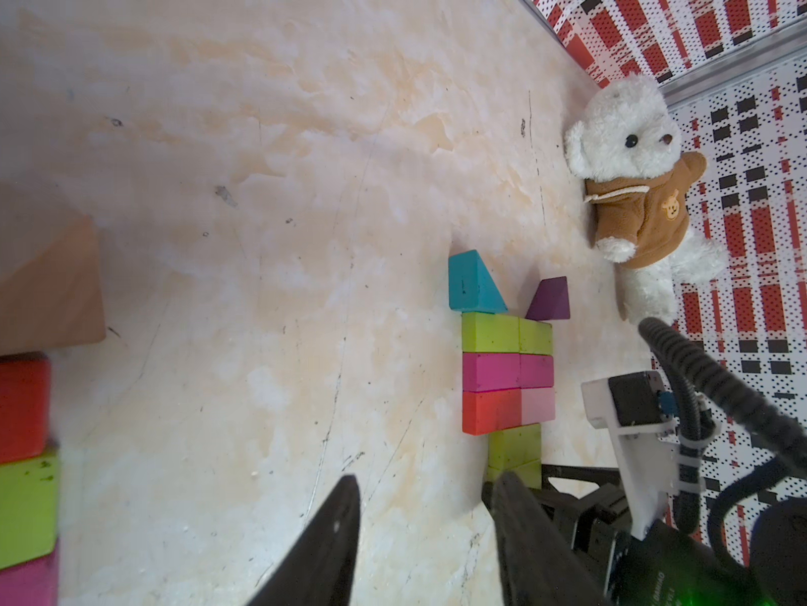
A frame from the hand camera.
Work out how far the lime brick seen at <490, 331> is from the camera's viewpoint. (in millimeters) No need to be exact. Don't use digits.
two hundred seventy-eight millimetres

What forward advance puts the fingertips level with the magenta brick seen at <490, 371> (millimeters)? No need to be exact. Don't use digits.
one hundred fifty-eight millimetres

Need the left-right offset of the lime brick seen at <490, 331> wrt the fingertips. (in millimeters) No need to be exact. Don't use digits.
fifty-two millimetres right

From the jaws, how far left or right is the magenta brick seen at <490, 371> (millimeters)? No need to be exact. Don't use digits.
fifty-one millimetres right

